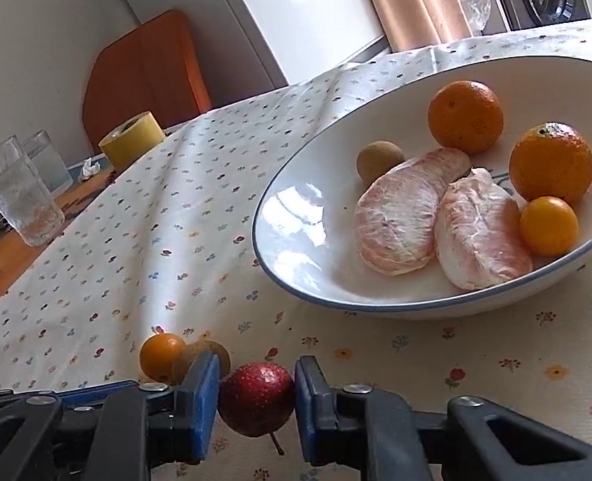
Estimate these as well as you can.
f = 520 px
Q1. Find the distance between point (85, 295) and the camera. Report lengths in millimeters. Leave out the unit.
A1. 376

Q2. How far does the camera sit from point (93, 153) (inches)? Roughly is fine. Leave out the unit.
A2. 54

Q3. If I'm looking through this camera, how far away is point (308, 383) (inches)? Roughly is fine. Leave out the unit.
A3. 4

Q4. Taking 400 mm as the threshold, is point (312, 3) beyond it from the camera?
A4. Yes.

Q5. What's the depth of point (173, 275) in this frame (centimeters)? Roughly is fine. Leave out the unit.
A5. 33

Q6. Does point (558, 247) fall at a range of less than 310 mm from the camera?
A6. Yes.

